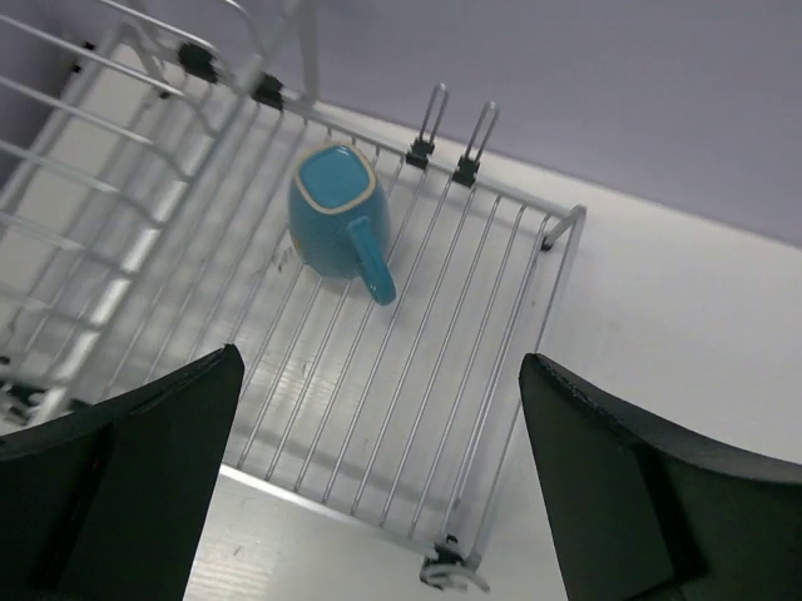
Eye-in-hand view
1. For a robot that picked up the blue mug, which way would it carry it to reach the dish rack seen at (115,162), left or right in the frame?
left
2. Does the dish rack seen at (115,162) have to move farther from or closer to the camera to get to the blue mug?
closer
